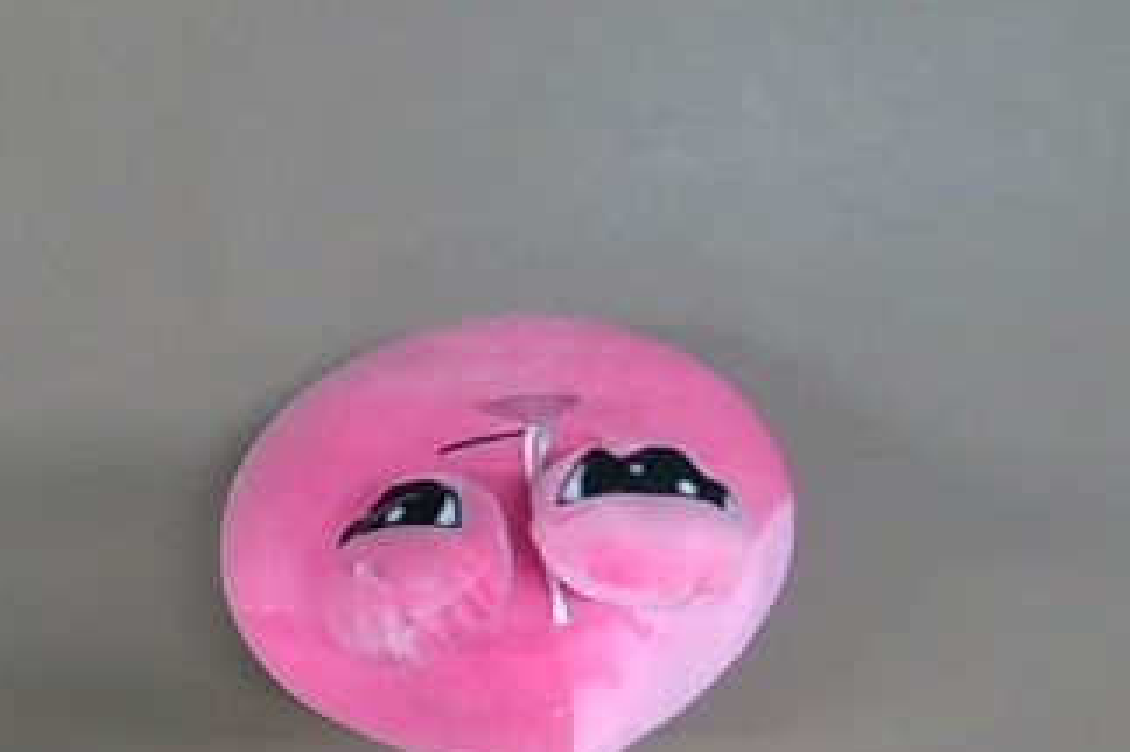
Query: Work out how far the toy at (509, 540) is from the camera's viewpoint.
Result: about 13.9 in
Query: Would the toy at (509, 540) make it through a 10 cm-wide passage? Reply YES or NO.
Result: NO
